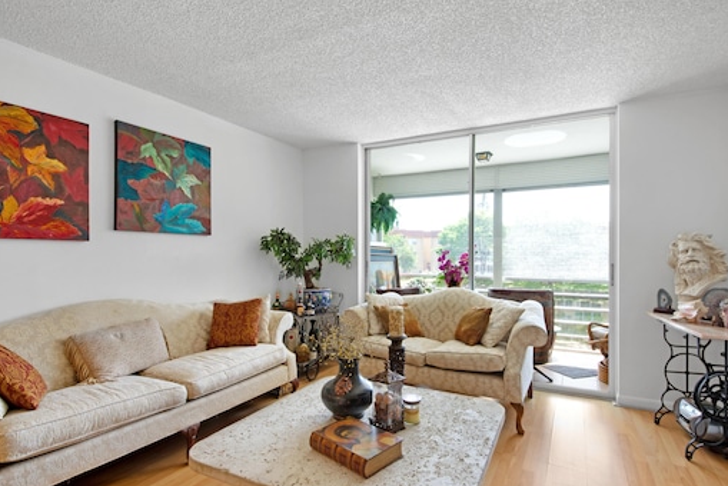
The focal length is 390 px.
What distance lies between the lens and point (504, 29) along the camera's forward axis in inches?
87.3

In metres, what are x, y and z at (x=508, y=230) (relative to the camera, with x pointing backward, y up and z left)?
(-4.05, 0.12, -1.53)

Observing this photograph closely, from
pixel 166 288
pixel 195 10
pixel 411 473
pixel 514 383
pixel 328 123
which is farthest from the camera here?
pixel 328 123

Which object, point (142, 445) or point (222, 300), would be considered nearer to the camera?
point (142, 445)

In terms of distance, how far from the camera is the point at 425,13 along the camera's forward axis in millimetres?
2103

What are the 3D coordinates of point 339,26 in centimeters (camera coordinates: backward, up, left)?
(-226, 121, 13)

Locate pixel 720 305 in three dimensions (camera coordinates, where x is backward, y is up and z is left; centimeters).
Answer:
(-238, -40, -230)

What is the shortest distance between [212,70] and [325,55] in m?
0.86

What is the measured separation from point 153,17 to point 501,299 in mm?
3428

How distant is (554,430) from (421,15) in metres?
2.81

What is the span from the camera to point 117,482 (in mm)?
2189

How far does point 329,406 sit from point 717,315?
2.56 m

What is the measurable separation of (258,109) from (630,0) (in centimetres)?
281

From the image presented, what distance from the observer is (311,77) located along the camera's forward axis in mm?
2928

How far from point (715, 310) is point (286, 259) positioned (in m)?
3.58

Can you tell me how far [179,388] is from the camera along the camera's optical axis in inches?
93.5

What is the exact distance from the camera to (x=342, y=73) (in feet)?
9.32

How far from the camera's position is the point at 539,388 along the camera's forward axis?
3475mm

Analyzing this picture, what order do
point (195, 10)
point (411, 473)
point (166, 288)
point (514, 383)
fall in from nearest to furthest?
1. point (411, 473)
2. point (195, 10)
3. point (514, 383)
4. point (166, 288)

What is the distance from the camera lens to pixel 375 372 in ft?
10.5

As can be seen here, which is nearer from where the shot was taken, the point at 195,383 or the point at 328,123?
the point at 195,383

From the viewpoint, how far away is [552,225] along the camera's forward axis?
12.9 ft

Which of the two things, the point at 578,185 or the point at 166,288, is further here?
the point at 578,185
